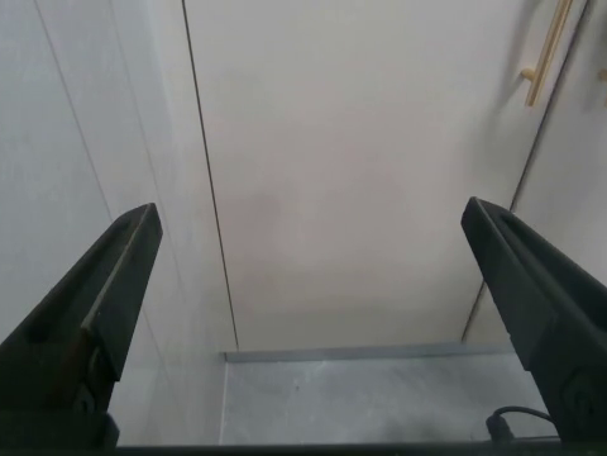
Query: Would you say the surface at (x=266, y=327) is behind the surface at (x=376, y=190), depth-wise, from the camera's view?
a: No
b: Yes
Result: b: Yes
Query: For this image, is the surface at (x=491, y=124) less than 90 cm away from the camera?
a: No
b: Yes
Result: b: Yes
Query: Guess how far the surface at (x=493, y=122) is from the lens.
a: 48.2 cm
b: 10.0 cm
c: 22.0 cm
Result: a: 48.2 cm
Query: Hey, which is nearer the camera, the surface at (x=583, y=98) or the surface at (x=325, y=262)?
a: the surface at (x=583, y=98)
b: the surface at (x=325, y=262)
Result: a: the surface at (x=583, y=98)
